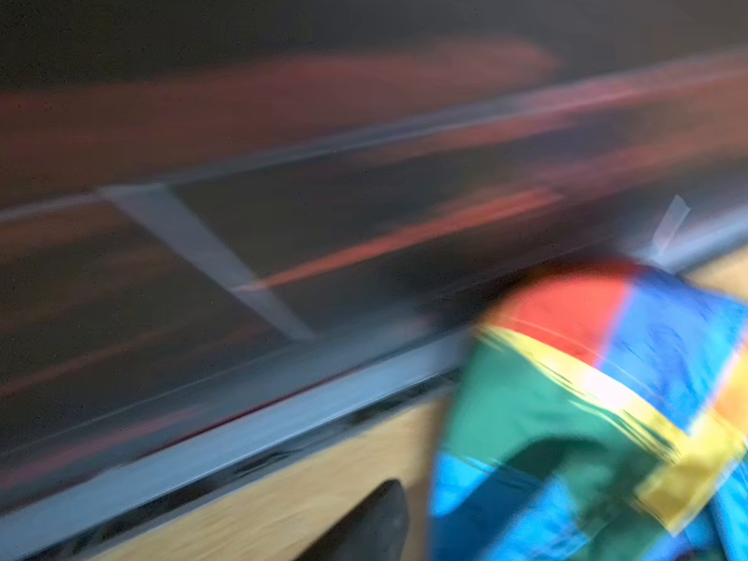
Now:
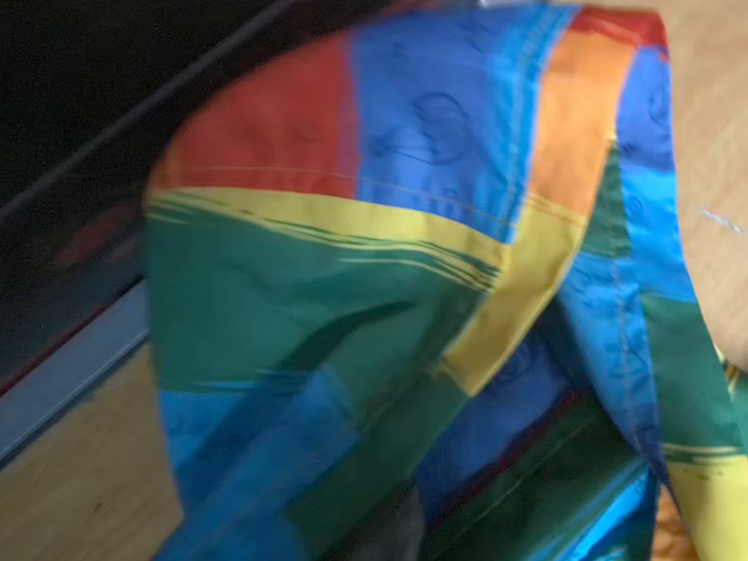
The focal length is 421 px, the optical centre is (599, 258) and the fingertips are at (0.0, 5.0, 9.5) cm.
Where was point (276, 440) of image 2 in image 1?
[533, 519]
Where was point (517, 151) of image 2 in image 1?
[707, 379]
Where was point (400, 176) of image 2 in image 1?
[628, 366]
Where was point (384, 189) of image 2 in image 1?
[616, 370]
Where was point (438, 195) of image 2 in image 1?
[646, 385]
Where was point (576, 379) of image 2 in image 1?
[697, 545]
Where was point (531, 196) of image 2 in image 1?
[710, 409]
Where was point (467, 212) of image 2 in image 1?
[661, 403]
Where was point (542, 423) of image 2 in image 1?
out of view
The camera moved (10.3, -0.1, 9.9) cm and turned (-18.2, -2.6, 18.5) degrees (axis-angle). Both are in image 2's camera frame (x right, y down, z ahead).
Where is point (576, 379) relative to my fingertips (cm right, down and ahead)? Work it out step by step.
Match in image 1: (697, 545)
Lens distortion: small
Without the rotation = (697, 545) rotated by (18.2, 2.6, -18.5) degrees = (760, 343)
Disparity in x = 760 - 576 = 184 px
Pixels from centre = 760 - 599 = 161 px
Depth = (focal length * move right - pixels from centre * move ahead) / disparity = (421 * 10.3 - 161 * 9.9) / 184 = (4336.3 - 1593.9) / 184 = 2742.4 / 184 = 14.9 cm
Right of the camera ≈ -0.8 cm
Down from the camera ≈ 4.0 cm
From the fingertips = (right, down, depth) - fingertips = (-0.8, 4.0, 14.9) - (0.0, 5.0, 9.5) = (-0.8, -1.0, 5.4) cm
Between the fingers? no
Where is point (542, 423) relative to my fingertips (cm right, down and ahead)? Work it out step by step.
Match in image 1: out of view, so can't triangulate
Depth ≈ 14.7 cm
Right of the camera ≈ -2.0 cm
Down from the camera ≈ 5.4 cm
From the fingertips = (right, down, depth) - fingertips = (-2.0, 5.4, 14.7) - (0.0, 5.0, 9.5) = (-2.0, 0.4, 5.2) cm
Between the fingers? no
